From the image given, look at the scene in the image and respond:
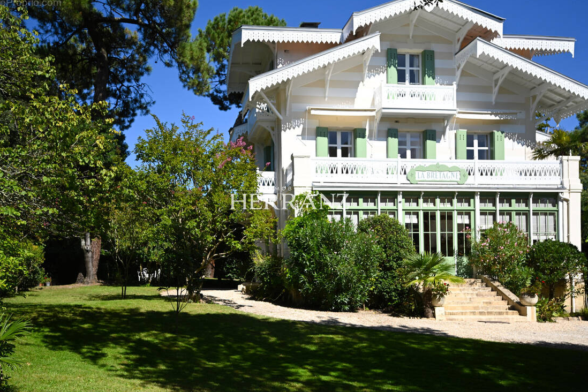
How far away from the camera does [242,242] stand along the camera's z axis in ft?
56.9

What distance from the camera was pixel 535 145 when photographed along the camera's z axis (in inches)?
888

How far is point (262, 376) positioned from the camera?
351 inches

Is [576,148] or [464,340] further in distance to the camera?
[576,148]

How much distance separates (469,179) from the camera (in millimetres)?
19940

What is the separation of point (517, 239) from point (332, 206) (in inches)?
253

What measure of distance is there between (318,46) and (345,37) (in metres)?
1.50

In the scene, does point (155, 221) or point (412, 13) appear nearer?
point (155, 221)

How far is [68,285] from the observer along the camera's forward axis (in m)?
28.2

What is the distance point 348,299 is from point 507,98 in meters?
12.2

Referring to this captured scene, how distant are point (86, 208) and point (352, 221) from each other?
9.92 metres

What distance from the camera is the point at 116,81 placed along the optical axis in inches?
1267

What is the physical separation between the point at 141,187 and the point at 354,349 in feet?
27.6

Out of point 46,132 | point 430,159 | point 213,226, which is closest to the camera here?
point 46,132

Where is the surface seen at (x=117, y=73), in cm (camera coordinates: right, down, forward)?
(-1094, -759, 3240)

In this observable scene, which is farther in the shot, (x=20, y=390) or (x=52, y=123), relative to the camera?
(x=52, y=123)

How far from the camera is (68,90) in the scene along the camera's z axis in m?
11.6

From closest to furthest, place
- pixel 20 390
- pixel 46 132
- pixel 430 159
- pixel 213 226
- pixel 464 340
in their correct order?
pixel 20 390 < pixel 46 132 < pixel 464 340 < pixel 213 226 < pixel 430 159

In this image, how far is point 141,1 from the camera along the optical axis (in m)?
27.9

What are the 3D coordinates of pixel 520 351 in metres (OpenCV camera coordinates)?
(4.85, 3.33, 11.31)

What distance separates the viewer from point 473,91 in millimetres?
22324

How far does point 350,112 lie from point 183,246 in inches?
389

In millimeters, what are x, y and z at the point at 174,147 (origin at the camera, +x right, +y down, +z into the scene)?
(-3795, -1542, 16706)
